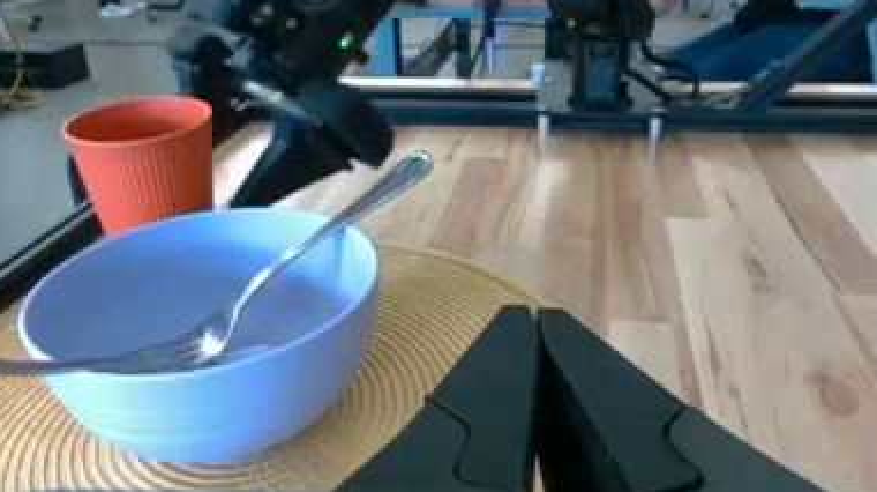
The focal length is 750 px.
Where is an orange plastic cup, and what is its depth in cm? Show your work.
Position in the image: (151, 176)
Edge pixels: (82, 177), (211, 142)
Size in the image = sqrt((211 - 82)^2 + (177 - 142)^2) = 134 px
Real size ≈ 7.7 cm
Distance from the camera = focal length * real size / size in the image = 750 * 7.7 / 134 = 43.1 cm
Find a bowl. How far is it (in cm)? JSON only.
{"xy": [139, 285], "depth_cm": 38.9}
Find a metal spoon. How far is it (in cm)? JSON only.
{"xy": [391, 185], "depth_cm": 41.9}
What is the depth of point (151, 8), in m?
5.367
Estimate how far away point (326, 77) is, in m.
0.471
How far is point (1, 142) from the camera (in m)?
3.727
